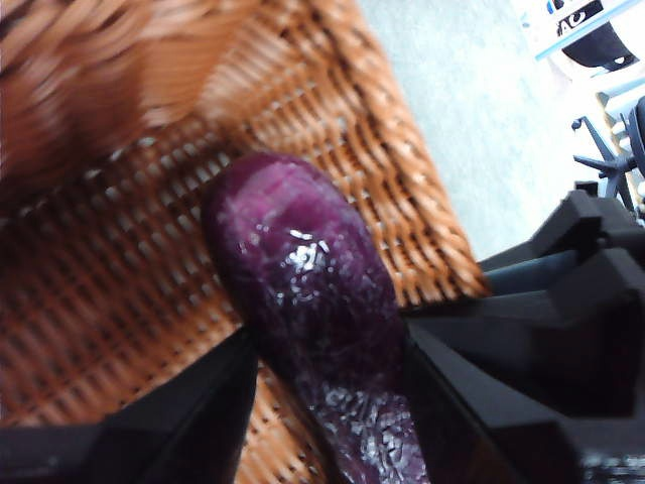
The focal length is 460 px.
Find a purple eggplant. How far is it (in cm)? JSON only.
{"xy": [302, 301], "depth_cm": 10.4}
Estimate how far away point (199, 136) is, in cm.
21.1
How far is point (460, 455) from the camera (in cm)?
9.0
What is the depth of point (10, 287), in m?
0.180
